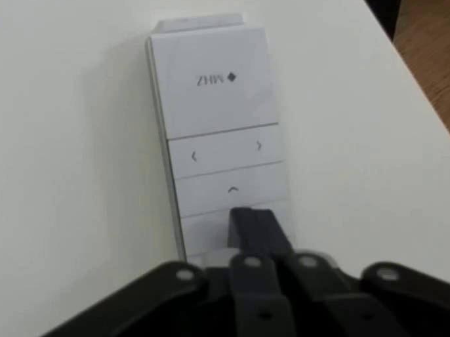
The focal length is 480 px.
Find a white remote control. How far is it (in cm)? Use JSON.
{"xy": [208, 50], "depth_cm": 16.8}
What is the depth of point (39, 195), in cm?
17.4
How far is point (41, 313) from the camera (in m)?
0.17
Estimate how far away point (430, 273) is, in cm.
20.3
